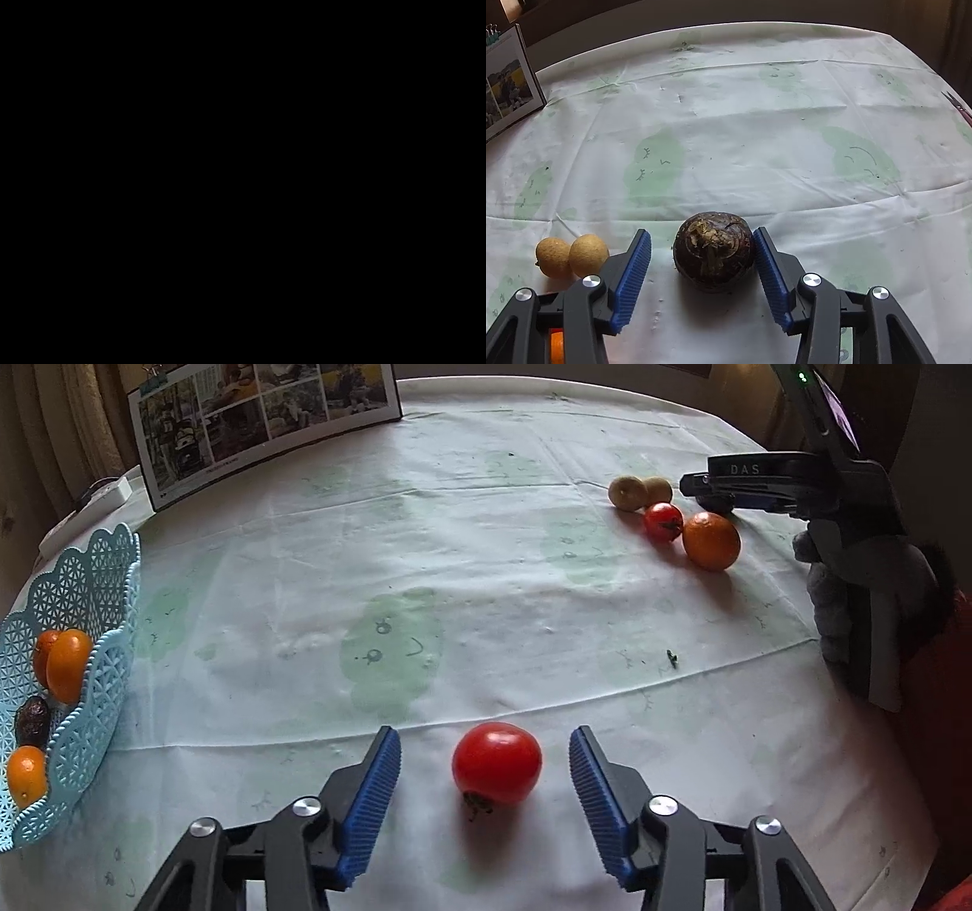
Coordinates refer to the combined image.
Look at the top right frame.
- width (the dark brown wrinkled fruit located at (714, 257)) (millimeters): 38
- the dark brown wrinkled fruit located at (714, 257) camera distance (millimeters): 100
